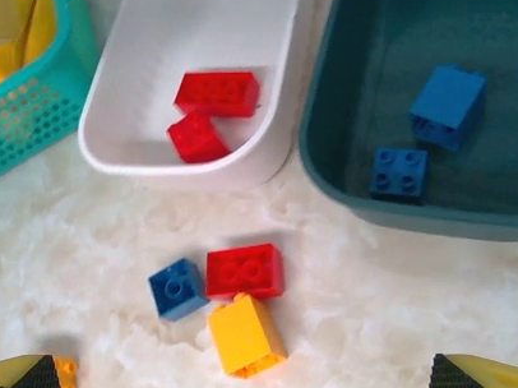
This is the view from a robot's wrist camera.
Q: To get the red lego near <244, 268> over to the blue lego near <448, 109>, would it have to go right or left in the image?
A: Right
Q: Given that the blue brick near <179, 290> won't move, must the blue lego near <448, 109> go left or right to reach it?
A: Left
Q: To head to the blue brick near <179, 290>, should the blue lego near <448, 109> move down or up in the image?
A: Down
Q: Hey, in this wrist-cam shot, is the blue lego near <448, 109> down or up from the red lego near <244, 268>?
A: Up
